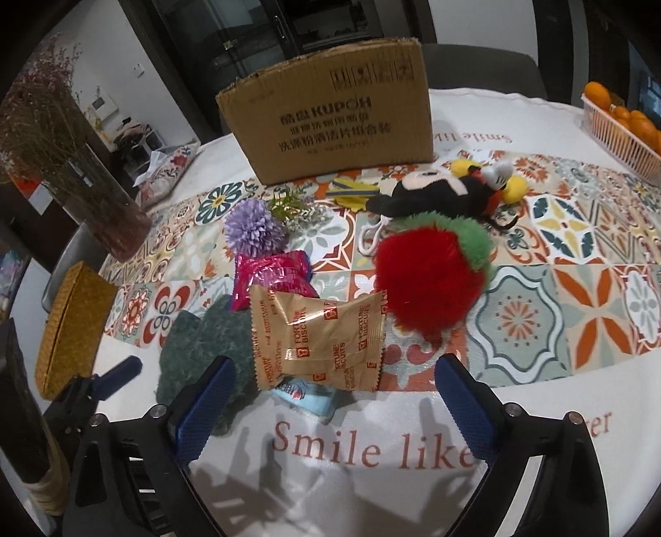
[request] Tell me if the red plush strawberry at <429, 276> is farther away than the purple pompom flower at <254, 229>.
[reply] no
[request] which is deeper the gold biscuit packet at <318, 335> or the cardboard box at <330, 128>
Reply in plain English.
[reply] From the camera's viewpoint, the farther of the gold biscuit packet at <318, 335> and the cardboard box at <330, 128> is the cardboard box.
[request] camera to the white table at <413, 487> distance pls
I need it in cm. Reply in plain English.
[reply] Seen from the camera, the white table at <413, 487> lies at a depth of 12.1 centimeters.
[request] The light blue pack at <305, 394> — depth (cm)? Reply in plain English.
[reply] The z-distance from the camera to the light blue pack at <305, 394> is 14.8 centimeters.
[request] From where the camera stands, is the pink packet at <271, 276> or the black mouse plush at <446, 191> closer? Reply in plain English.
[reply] Looking at the pink packet at <271, 276> and the black mouse plush at <446, 191>, what sits nearer the lens is the black mouse plush.
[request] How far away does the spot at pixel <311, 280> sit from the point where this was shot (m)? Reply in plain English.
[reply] From where the picture was taken, the spot at pixel <311, 280> is about 0.228 meters away.
